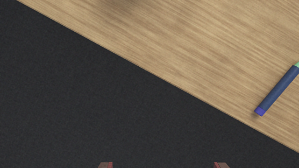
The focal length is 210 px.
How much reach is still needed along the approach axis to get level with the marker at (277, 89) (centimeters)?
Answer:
Estimated 14.6cm.
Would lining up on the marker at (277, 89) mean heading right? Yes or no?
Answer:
yes
